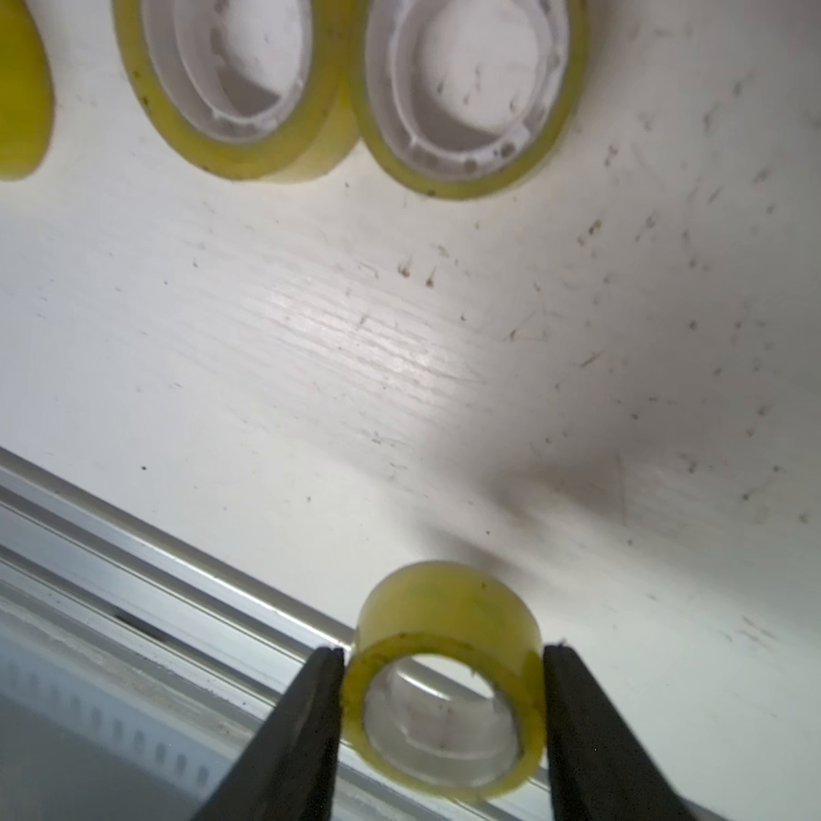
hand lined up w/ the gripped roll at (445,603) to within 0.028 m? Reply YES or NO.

YES

